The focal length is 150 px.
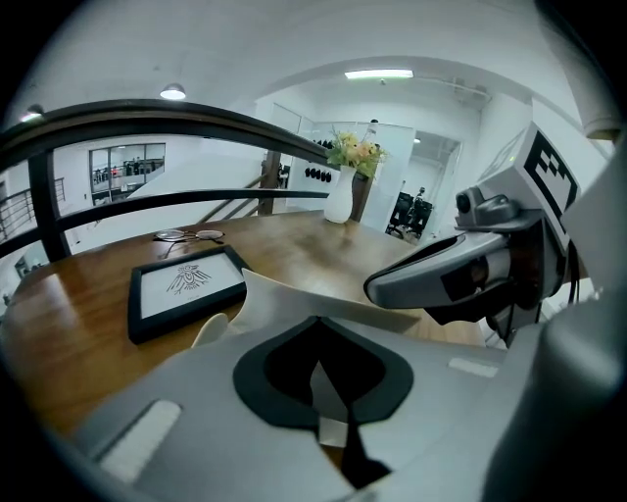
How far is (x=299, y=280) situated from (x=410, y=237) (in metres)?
4.48

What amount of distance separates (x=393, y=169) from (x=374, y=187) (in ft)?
1.72

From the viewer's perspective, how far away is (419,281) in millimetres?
82

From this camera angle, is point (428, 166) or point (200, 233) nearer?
point (200, 233)

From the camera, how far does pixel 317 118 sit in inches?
115.24

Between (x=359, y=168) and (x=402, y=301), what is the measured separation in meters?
0.49

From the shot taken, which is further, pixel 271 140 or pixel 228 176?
pixel 228 176

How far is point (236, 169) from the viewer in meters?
1.60

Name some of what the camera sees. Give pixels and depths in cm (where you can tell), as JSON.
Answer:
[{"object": "raised lid", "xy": [294, 298], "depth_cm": 13.1}, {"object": "dark railing", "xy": [146, 124]}]

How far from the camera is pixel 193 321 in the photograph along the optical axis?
0.11 meters

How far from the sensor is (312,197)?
73.1 centimetres

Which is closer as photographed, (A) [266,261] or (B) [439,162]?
(A) [266,261]

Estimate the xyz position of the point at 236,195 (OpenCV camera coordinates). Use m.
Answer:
(-0.252, -0.169, 0.428)

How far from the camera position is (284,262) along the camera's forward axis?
245 mm

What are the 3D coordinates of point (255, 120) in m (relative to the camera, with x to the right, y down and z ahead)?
(-0.173, -0.371, 0.331)

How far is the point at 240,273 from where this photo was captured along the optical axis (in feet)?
0.59

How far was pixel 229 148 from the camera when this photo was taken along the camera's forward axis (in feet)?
7.43

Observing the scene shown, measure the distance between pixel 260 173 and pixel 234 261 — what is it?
2127 millimetres
